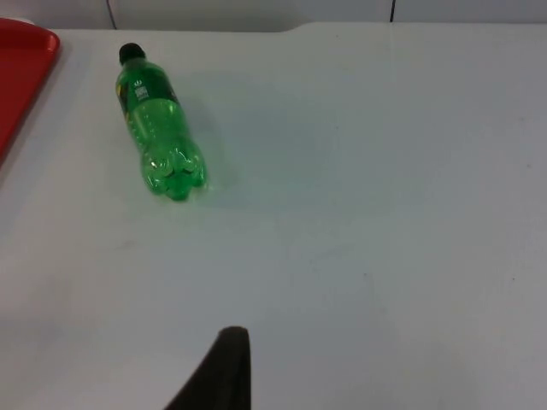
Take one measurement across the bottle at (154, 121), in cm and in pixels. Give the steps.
Real size ≈ 5.8 cm
Edge pixels: (130, 132), (181, 110)
Size in pixels = √((181 − 130)² + (132 − 110)²) = 56 px
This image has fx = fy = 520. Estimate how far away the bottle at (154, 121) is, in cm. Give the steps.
Distance = focal length × real size / size in pixels = 520 × 5.8 / 56 = 53.9 cm
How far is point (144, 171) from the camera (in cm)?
50.9
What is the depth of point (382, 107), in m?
0.613
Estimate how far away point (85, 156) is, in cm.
57.5
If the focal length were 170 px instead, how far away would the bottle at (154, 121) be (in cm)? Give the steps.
Distance = focal length × real size / size in pixels = 170 × 5.8 / 56 = 17.6 cm
